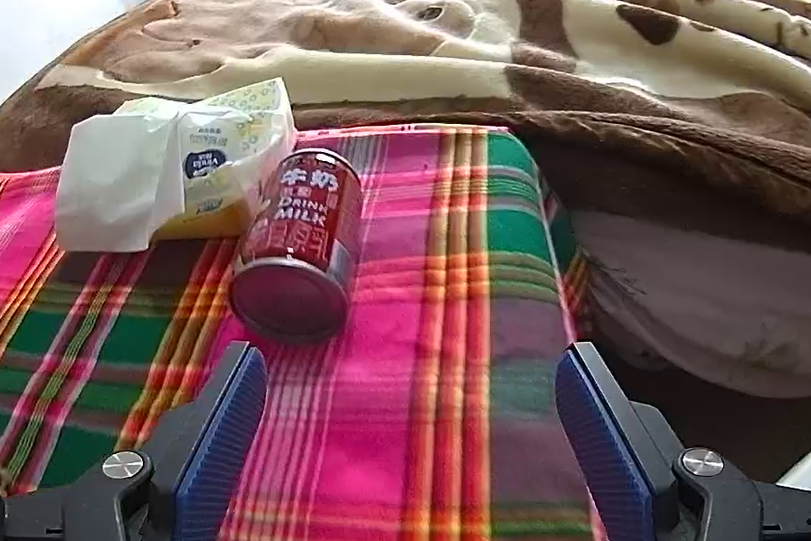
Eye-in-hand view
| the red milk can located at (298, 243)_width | 5 centimetres |
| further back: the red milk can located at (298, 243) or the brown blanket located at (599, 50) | The brown blanket |
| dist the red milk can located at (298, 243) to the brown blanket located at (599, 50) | 48 centimetres |
